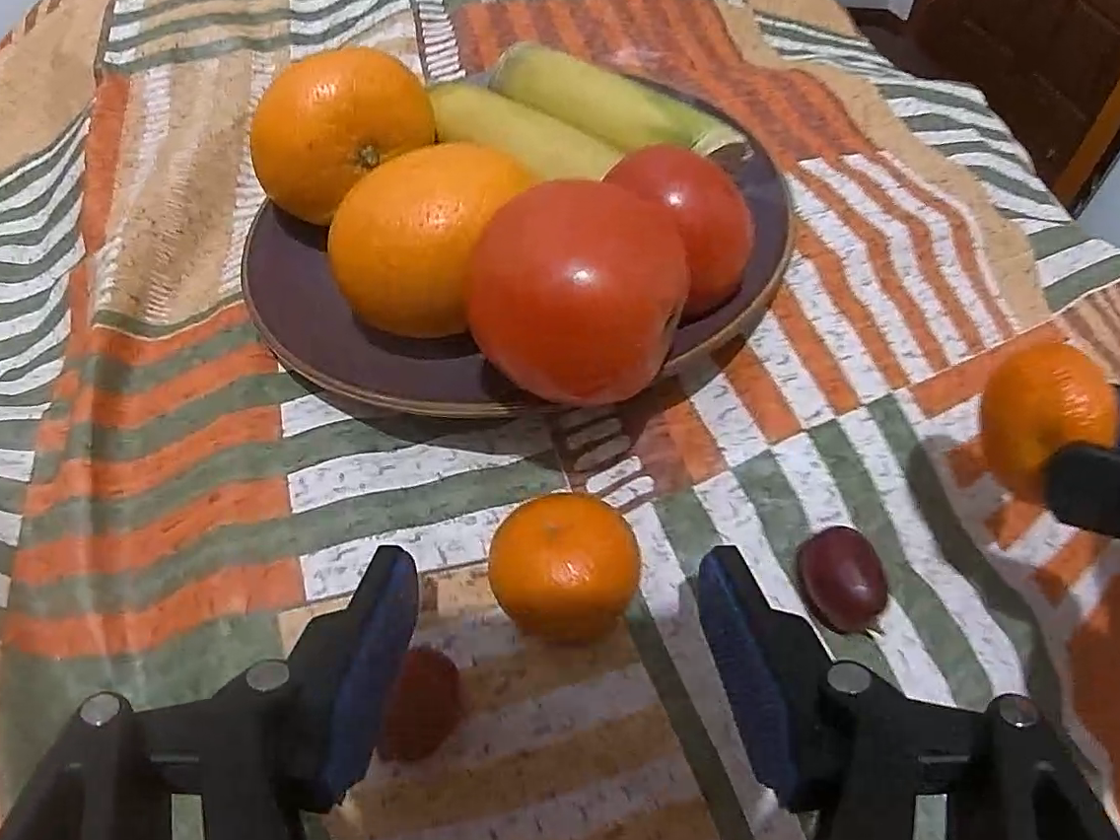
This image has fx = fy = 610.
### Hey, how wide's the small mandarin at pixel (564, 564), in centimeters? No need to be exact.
3 centimeters.

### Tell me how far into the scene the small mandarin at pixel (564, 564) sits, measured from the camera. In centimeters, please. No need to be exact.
13 centimeters.

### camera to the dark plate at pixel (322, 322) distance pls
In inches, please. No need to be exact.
7 inches.

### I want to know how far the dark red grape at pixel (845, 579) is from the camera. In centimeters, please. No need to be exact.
13 centimeters.

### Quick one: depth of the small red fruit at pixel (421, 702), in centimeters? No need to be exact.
12 centimeters.

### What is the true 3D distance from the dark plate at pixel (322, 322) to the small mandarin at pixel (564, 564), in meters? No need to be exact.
0.11 meters.

